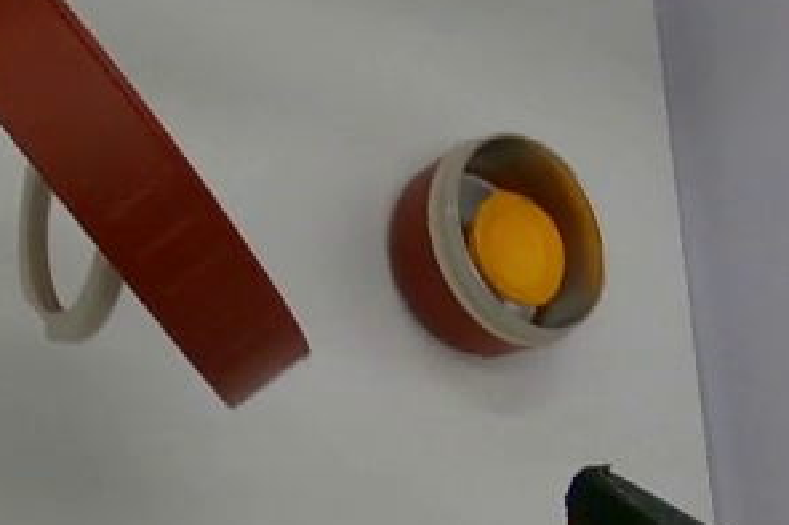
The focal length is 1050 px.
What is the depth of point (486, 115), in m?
0.627
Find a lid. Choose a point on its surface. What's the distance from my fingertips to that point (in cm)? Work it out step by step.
Where the fingertips would meet: at (242, 500), depth ≈ 14.9 cm
Lid: at (6, 27), depth ≈ 16.6 cm
Ahead = object depth - fingertip depth = 16.6 - 14.9 = 1.7 cm
Right of the fingertips ≈ -3.8 cm
Down from the fingertips ≈ -7.3 cm
Straight-line distance = √(ahead² + right² + down²) = √(1.7² + (-3.8)² + (-7.3)²) = 8.4 cm
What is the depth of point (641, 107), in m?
0.715
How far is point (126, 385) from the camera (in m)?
0.460
